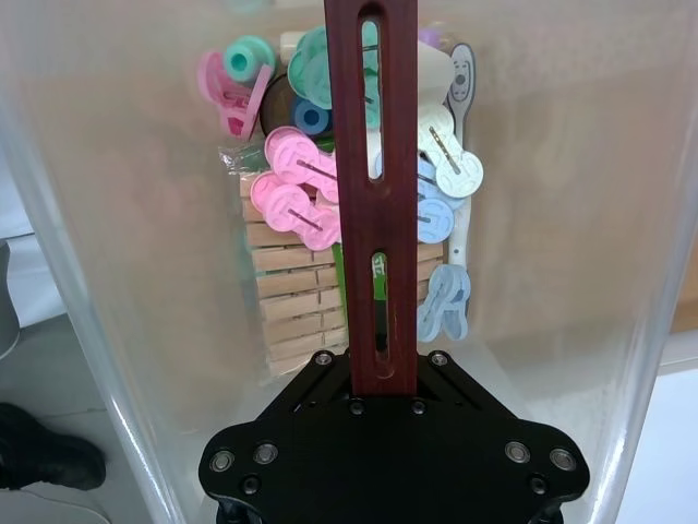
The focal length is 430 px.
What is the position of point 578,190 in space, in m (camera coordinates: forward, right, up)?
(0.306, 0.166, 0.052)

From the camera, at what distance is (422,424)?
4.60 inches

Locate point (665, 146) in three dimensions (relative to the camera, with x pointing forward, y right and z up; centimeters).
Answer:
(29.5, 22.2, 8.1)

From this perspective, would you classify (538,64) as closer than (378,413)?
No

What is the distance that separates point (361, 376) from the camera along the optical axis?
0.422 ft

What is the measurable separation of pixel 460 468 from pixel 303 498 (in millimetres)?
39

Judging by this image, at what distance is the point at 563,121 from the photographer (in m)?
0.288

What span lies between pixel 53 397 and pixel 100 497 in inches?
12.03

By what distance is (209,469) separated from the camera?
0.350 ft

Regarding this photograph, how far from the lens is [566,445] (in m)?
0.110

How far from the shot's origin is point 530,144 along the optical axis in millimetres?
292

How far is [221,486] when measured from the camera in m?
0.103

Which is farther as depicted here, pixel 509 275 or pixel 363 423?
pixel 509 275

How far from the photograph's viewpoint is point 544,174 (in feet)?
0.986

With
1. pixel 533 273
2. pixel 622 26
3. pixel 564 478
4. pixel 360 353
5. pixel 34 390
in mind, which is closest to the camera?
pixel 564 478

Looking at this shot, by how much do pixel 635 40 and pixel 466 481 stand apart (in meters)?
0.304

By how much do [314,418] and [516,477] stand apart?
53 mm
